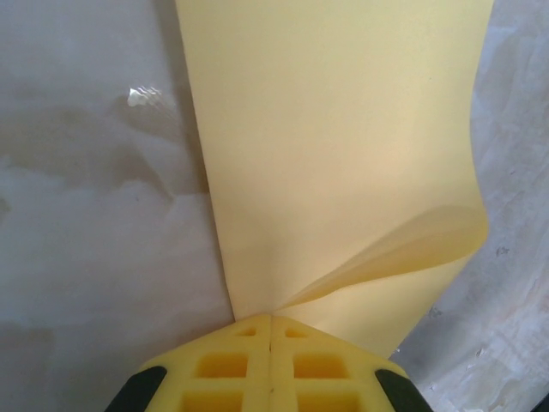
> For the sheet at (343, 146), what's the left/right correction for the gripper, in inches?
0.7in right
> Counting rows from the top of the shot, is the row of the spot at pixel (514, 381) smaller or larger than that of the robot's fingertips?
larger
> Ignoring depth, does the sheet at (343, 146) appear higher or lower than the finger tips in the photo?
higher
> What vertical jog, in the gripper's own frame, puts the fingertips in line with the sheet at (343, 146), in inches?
1.9in up
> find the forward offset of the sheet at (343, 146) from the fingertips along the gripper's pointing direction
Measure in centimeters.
1.9cm
